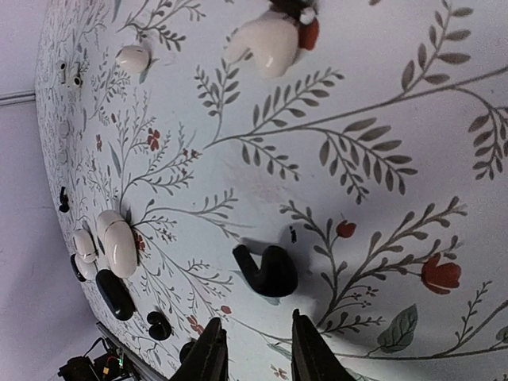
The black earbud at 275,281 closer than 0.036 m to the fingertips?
Yes

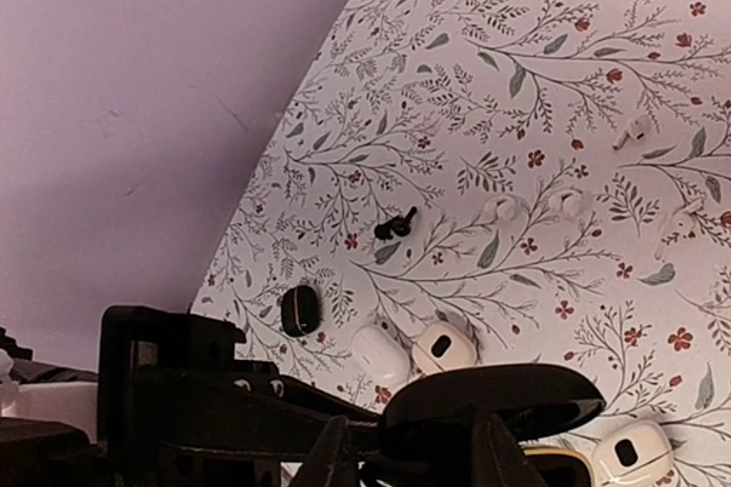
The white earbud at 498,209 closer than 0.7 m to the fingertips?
Yes

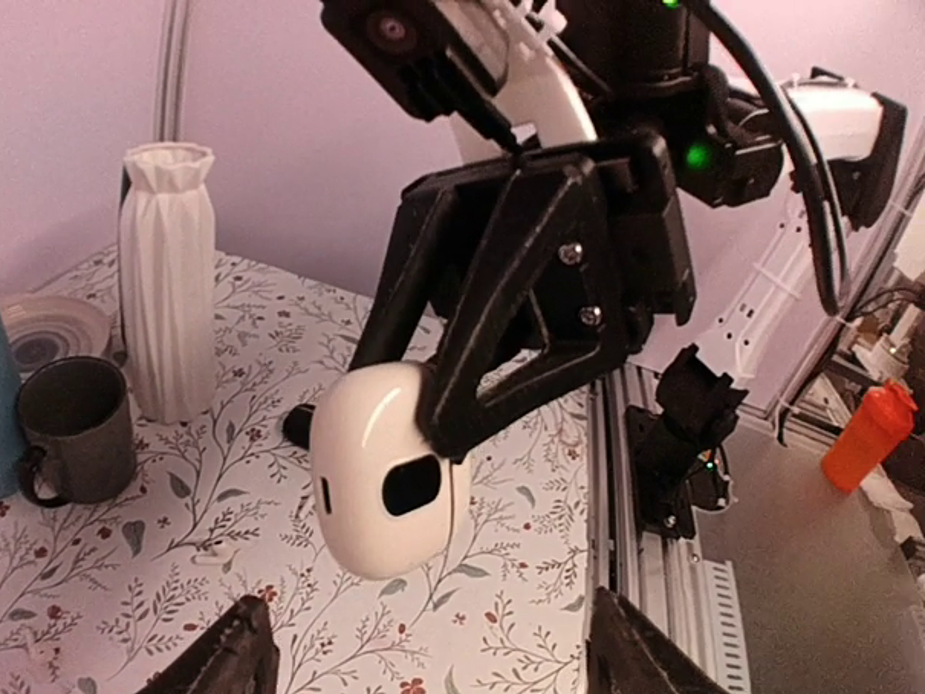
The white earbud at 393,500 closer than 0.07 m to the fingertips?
Yes

